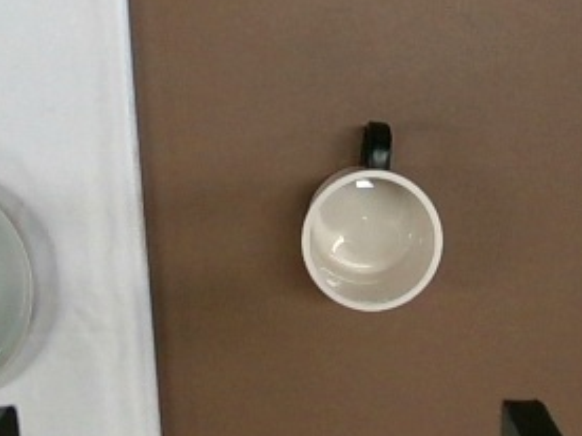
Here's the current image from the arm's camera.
Point 106,64 is how far from the camera in mm? No need to be exact. Tell me briefly.
Answer: Approximately 626mm.
Estimate the camera's range to the mug at 370,239. In mm, please. No need to be exact. Answer in a sentence.
Answer: It's about 639mm away.
If I'm looking through this camera, how far away is point 498,346 in mm? No need to be exact. Tell me briefly.
Answer: Close to 651mm.
